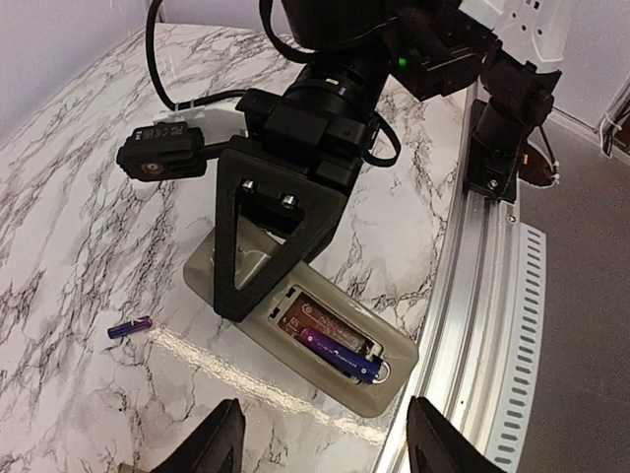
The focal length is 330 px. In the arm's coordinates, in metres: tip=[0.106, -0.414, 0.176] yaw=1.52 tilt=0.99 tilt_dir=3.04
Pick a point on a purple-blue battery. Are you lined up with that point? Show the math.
Purple-blue battery: at (141, 324)
Going straight down, the gripper lands at: (311, 426)
Error right in the image: about -0.150 m
Error up in the image: about 0.074 m
Image right, in the arm's axes = (cos(yaw), sin(yaw)) = (cos(1.52), sin(1.52)) = (0.051, 0.999)
Image up, in the arm's axes = (-sin(yaw), cos(yaw)) = (-0.999, 0.051)
Move = error right * image right + error up * image up = -0.150 * (0.051, 0.999) + 0.074 * (-0.999, 0.051) = (-0.082, -0.146) m
Target = tip + move = (0.106, -0.414) + (-0.082, -0.146) = (0.024, -0.560) m
Distance to move = sqrt((-0.082)^2 + (-0.146)^2) = 0.167 m
Lined up (within 0.02 m)? 0.167 >= 0.02, so no
